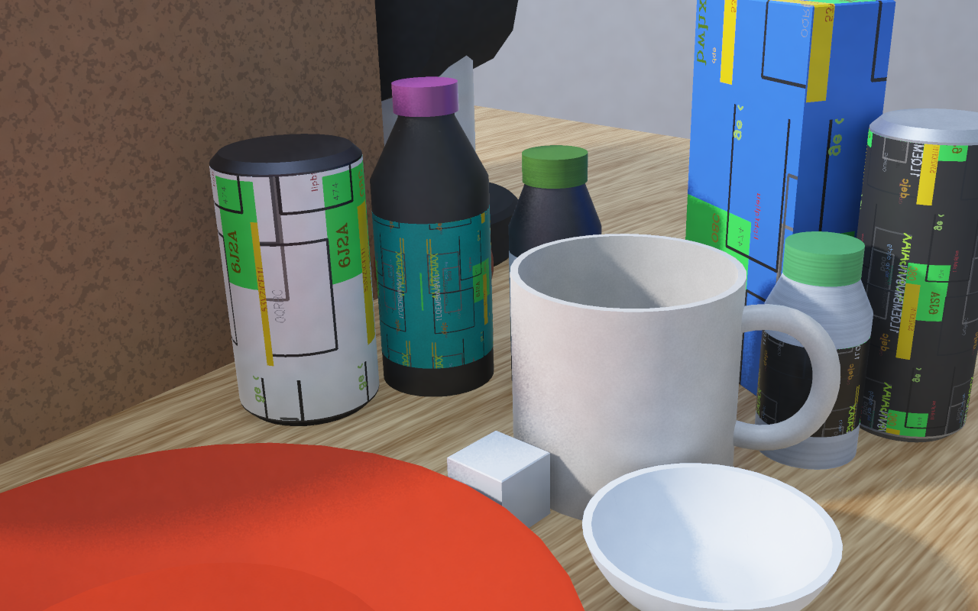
does the surface at (509,470) sit closer to the lens than the can at pixel (297,276) does
Return a boolean.
True
Looking at this photo, what's the depth of the bottle at pixel (432,247)? (Unit: mm) Digits only.
451
What depth would a depth sensor at the camera report for the box at pixel (781,129)? (Unit: mm) Digits only.
420
What's the depth to the surface at (840,506)? (Unit: mm) Digits only.
382
Guess how far the surface at (239,550) is from the lens. (Unit: mm) Digits only.
356
Distance between the bottle at pixel (432,247) and the can at pixel (297,276) please
(Unit: mm) Digits only.
64
